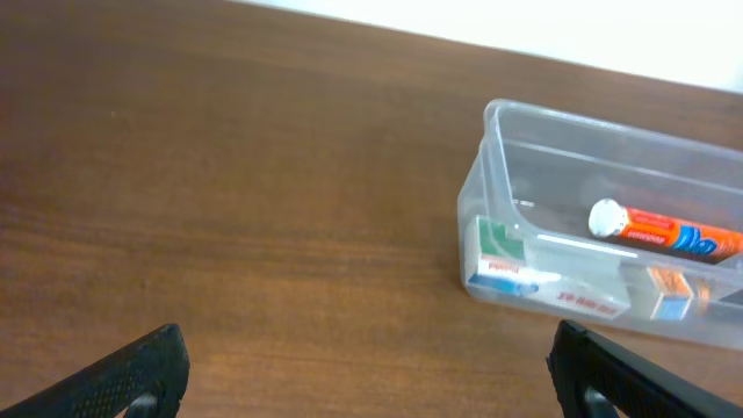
- What is the projected distance from the fingertips to the white cap along the approach direction? (in metres)
- 0.230 meters
